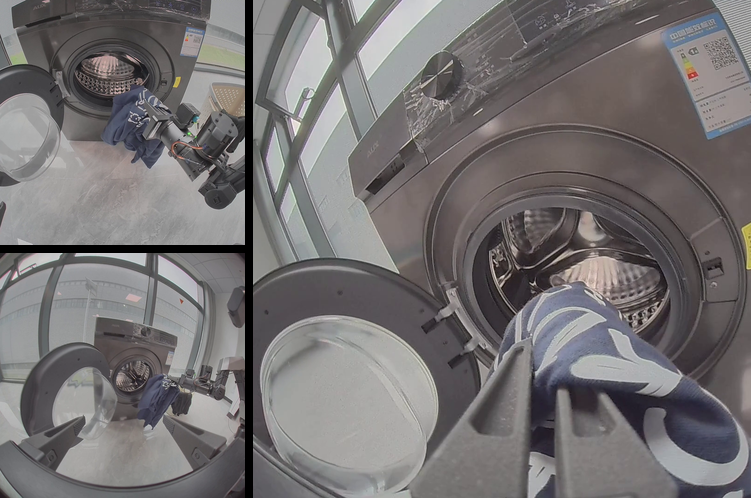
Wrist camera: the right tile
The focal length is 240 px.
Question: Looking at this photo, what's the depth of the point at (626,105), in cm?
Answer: 18.0 cm

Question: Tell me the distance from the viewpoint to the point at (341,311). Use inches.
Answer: 13.4 in

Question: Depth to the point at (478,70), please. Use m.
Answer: 0.224 m

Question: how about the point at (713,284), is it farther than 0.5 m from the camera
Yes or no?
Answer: no

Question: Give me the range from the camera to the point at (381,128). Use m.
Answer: 0.338 m

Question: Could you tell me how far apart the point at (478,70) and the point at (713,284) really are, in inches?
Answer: 14.2 in

